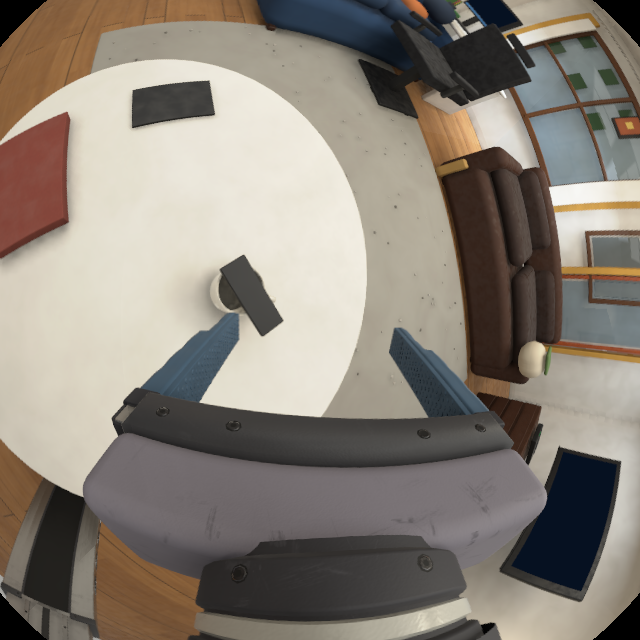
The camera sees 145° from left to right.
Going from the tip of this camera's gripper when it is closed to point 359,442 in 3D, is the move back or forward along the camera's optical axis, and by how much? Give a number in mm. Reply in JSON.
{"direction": "back", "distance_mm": 142}

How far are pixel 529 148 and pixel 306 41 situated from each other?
2.85 m

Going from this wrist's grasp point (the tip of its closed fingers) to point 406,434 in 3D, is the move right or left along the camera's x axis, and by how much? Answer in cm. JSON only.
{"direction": "right", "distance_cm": 3.0}

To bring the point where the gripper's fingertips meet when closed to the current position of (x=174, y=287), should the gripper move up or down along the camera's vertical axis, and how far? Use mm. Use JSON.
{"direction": "up", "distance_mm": 75}

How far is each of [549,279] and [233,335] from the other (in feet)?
8.84

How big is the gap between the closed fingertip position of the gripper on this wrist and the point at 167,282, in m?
0.38

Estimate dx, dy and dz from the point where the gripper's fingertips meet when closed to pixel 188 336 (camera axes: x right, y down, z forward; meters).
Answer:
(-0.261, 0.022, 0.253)

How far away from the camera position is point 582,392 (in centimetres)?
211.5

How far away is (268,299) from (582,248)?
361.9 cm

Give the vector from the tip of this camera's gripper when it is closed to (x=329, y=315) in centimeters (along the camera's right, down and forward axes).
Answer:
(2.7, -2.3, 43.3)

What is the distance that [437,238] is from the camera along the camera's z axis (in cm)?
165.6

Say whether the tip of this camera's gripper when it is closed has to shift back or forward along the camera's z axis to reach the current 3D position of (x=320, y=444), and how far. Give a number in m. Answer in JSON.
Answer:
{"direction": "back", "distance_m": 0.143}

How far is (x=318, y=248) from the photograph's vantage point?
0.61 metres

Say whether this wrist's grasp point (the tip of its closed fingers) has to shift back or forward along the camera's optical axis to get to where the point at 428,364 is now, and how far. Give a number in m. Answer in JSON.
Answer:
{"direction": "back", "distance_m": 0.063}

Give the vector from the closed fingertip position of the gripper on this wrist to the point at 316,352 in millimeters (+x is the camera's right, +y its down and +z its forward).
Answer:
(-6, 69, 419)

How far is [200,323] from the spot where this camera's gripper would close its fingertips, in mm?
357

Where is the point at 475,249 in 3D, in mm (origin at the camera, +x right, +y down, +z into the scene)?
(1241, -562, 1708)

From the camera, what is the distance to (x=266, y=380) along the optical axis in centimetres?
55.9

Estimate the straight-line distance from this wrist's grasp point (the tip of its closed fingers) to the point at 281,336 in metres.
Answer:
0.38

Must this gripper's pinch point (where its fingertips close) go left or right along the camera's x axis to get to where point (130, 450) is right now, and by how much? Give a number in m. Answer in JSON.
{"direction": "left", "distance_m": 0.046}
